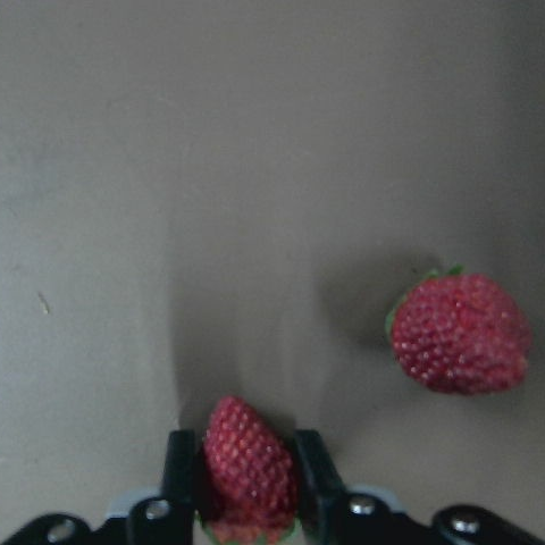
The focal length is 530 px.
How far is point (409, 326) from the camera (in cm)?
13.1
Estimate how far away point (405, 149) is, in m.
0.136
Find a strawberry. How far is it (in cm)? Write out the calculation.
Pixel: (460, 335)
Opposite edges: (444, 276), (476, 393)
Size in the image = √((476 − 444)² + (393 − 276)²) = 121 px
Physical size ≈ 2.9 cm
Distance from the camera = focal length × physical size / size in the image = 530 × 2.9 / 121 = 12.7 cm
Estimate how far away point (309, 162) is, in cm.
13.7
